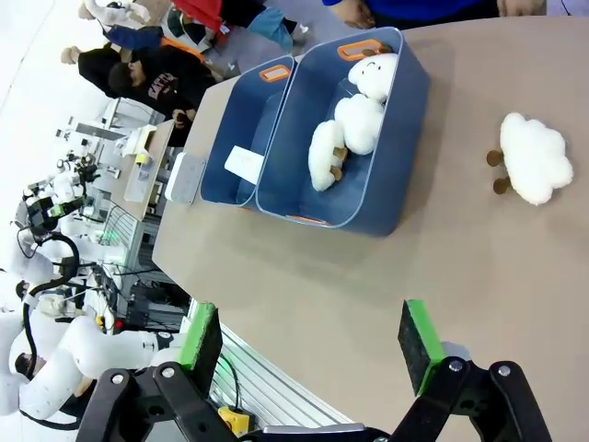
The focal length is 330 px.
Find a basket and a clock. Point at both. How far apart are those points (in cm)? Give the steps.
Basket: at (223, 137), depth ≈ 65.4 cm
Clock: at (243, 163), depth ≈ 55.9 cm
Offset in the image plane ≈ 9.4 cm
Depth offset = 65.4 - 55.9 = 9.5 cm
Straight-line distance = √(offset in the image plane² + depth offset²) = √(9.4² + 9.5²) = 13.4 cm
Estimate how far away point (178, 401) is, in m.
0.08
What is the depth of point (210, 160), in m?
0.64
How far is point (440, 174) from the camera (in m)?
0.39
